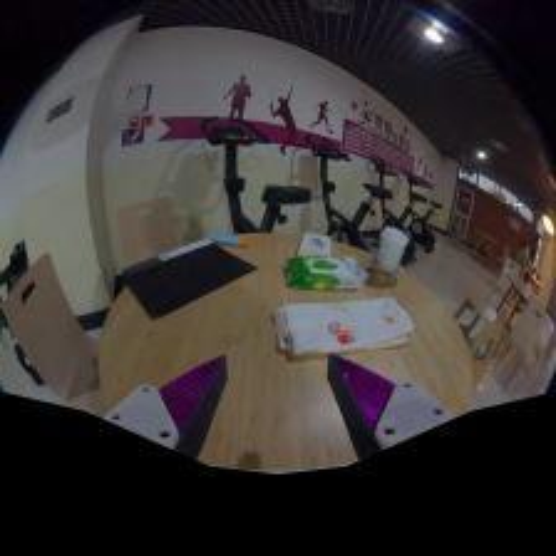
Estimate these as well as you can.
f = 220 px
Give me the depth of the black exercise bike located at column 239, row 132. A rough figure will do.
139 centimetres
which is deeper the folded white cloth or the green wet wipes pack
the green wet wipes pack
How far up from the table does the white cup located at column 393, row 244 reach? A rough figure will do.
15 centimetres
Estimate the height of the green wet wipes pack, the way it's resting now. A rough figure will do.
4 centimetres
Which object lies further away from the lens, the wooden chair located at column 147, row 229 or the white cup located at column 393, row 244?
the wooden chair
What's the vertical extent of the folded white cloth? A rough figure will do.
2 centimetres
